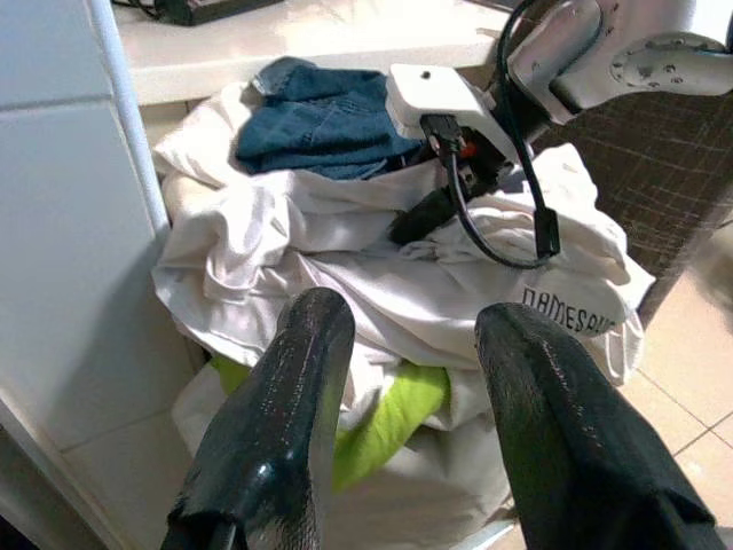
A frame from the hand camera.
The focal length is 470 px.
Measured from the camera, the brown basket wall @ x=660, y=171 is 0.511 m away.
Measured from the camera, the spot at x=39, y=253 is 0.280 m away.
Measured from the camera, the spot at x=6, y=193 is 0.253 m away.
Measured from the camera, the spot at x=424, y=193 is 0.368 m away.
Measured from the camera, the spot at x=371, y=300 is 0.308 m away.
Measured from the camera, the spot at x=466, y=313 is 0.313 m away.
